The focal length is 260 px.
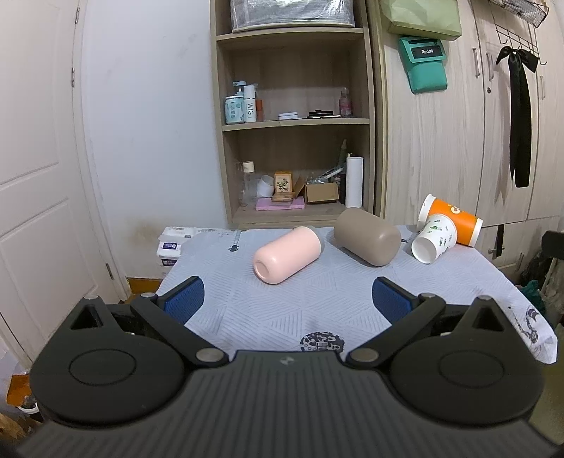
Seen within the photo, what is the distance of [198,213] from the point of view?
4.127ft

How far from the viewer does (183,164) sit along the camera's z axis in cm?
117.0

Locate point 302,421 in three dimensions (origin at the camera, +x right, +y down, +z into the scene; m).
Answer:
(0.003, 0.039, 0.038)

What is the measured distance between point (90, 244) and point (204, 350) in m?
1.474

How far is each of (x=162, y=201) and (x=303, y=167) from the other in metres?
0.731

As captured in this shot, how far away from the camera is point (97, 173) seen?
117.1 cm

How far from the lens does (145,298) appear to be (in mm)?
88

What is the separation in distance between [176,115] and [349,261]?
41.07 inches

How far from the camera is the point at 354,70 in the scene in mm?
830

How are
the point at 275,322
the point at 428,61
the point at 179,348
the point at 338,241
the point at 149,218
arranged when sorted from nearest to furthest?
the point at 179,348, the point at 275,322, the point at 338,241, the point at 428,61, the point at 149,218

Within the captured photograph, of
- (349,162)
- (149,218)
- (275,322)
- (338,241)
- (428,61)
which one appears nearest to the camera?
(275,322)

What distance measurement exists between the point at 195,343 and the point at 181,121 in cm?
122.1

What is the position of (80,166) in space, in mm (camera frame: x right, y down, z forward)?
(-1060, -262, 1038)

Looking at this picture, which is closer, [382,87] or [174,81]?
[382,87]

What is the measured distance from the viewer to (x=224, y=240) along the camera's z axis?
0.539 m

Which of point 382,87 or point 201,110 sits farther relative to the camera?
point 201,110

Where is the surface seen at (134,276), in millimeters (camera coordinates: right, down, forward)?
(-934, 373, 1409)

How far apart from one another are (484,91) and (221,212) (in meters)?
1.234

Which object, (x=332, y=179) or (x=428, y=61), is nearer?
(x=428, y=61)

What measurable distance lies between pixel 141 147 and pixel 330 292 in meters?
1.181

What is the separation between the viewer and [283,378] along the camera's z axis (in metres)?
0.051

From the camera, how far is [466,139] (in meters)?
0.687

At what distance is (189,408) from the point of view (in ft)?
0.130
